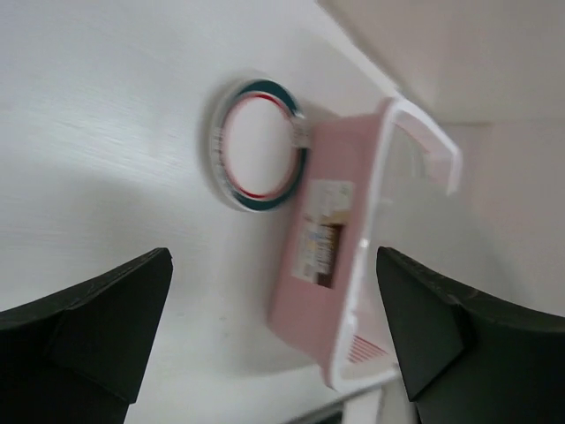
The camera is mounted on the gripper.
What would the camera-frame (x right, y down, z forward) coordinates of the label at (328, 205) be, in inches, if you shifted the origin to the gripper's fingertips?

(2.7, -1.3, 13.5)

